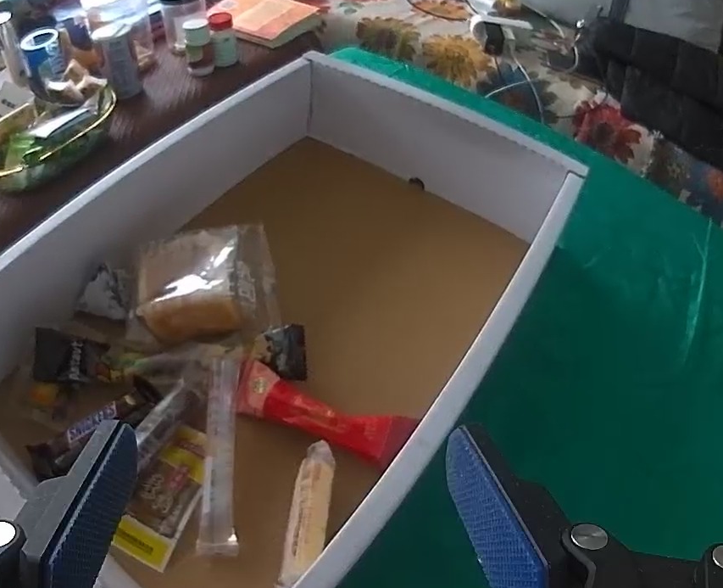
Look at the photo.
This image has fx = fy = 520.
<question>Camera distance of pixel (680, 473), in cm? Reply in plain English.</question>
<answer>In camera coordinates, pixel (680, 473) has a depth of 36.3 cm.</answer>
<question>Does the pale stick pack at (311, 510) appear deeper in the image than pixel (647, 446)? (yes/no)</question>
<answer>no</answer>
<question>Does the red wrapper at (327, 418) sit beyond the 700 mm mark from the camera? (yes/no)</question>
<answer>no</answer>
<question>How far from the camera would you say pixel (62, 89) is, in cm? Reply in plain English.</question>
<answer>Along the camera's viewing axis, pixel (62, 89) is 61.0 cm out.</answer>
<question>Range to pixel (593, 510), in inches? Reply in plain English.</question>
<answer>In this image, the depth of pixel (593, 510) is roughly 13.4 in.</answer>
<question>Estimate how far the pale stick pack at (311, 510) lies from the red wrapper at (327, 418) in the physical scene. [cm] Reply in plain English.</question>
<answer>distance from the red wrapper at (327, 418) to the pale stick pack at (311, 510) is roughly 6.4 cm</answer>
